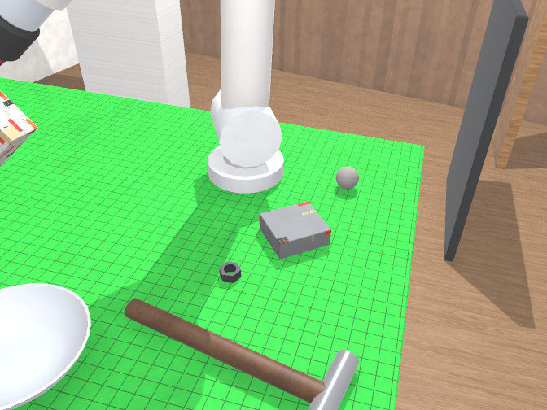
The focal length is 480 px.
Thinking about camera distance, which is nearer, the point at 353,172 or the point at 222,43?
the point at 222,43

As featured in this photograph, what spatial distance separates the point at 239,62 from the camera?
2.326ft

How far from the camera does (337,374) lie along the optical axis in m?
0.505

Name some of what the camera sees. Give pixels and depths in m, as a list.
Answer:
- hammer (251, 359): 0.523 m
- bowl (10, 346): 0.565 m
- ball (347, 177): 0.804 m
- nut (231, 276): 0.642 m

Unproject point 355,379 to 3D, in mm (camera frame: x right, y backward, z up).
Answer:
(91, -530, -194)

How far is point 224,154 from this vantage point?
0.770 meters

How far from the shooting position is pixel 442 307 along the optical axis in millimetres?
1585

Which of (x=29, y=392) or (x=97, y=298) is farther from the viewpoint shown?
(x=97, y=298)

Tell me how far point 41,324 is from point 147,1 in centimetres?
188.6

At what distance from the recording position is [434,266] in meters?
1.746

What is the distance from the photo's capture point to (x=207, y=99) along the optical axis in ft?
9.479

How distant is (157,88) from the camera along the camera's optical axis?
93.81 inches

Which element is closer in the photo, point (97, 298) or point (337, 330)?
point (337, 330)

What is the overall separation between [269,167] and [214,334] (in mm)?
345

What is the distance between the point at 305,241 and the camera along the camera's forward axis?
2.253 feet

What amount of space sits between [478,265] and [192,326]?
1469 millimetres

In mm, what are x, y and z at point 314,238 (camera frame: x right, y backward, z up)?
(60, -691, -49)

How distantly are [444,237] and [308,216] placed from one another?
1322mm
